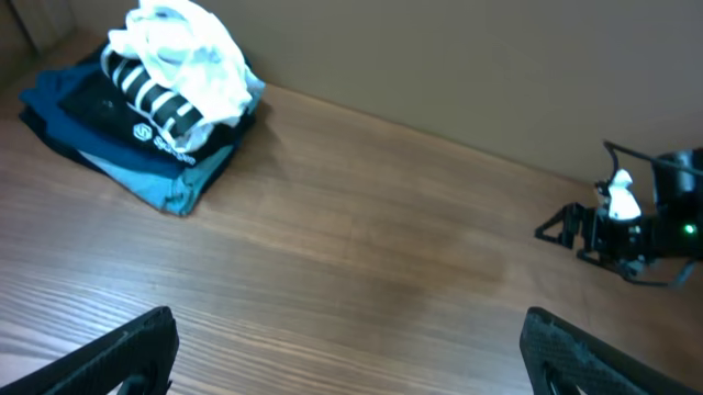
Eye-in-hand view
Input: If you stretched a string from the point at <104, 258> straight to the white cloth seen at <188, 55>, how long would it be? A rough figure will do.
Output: Looks like 0.31m.
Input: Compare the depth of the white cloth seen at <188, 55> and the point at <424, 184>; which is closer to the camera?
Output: It looks like the white cloth seen at <188, 55> is nearer.
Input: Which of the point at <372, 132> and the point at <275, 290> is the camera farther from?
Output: That's the point at <372, 132>.
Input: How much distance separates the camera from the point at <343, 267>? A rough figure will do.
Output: Roughly 0.58m from the viewpoint.
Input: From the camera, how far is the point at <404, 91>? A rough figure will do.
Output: The point at <404, 91> sits about 0.75m away.
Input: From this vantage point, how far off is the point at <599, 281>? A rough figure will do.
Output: Roughly 0.71m from the viewpoint.
